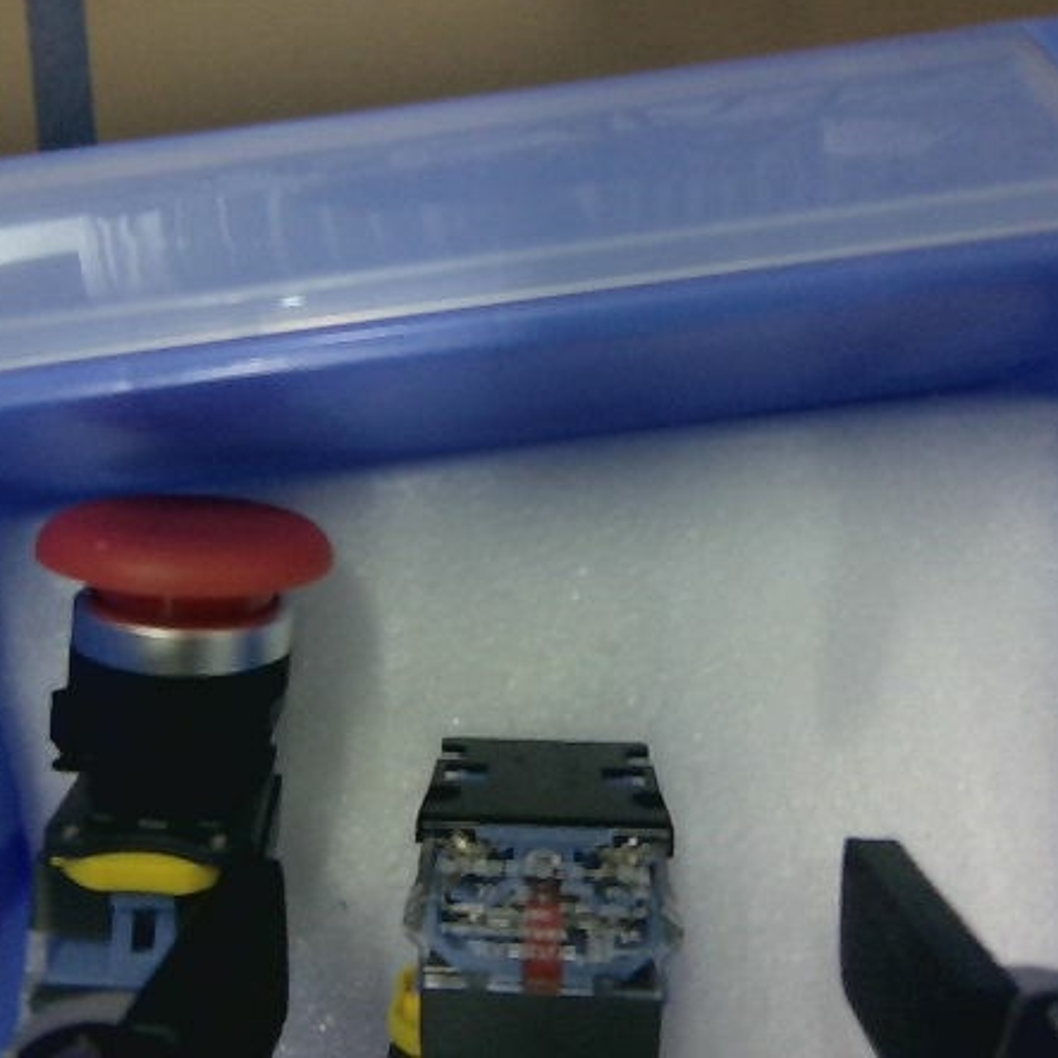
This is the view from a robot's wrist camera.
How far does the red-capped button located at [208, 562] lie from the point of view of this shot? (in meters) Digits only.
0.143

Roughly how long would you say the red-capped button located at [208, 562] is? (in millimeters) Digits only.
38

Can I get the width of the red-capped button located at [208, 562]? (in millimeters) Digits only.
17

